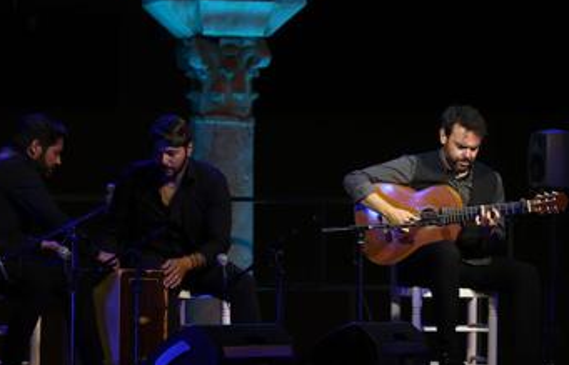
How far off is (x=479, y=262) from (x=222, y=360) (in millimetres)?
2610

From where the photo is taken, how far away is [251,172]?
18352 millimetres

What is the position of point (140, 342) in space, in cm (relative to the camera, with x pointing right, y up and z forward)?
(-52, -58, 1526)

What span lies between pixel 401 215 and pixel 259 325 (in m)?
1.86

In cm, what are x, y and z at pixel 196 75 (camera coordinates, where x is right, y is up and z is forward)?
(-38, 46, 1830)

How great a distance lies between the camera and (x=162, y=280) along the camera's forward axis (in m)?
15.4

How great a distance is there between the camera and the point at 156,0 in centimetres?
1803

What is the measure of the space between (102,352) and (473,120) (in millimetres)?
1981

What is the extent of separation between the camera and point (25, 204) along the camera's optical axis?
1567 cm

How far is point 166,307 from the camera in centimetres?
1541

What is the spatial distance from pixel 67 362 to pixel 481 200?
6.15ft

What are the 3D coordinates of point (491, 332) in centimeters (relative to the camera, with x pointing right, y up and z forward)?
(82, -60, 1683)

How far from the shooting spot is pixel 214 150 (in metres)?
18.2

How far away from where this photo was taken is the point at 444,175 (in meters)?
16.8

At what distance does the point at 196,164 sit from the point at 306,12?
39.6 feet

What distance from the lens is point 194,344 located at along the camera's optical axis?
567 inches

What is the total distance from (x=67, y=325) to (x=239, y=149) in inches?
98.5

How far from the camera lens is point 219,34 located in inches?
711
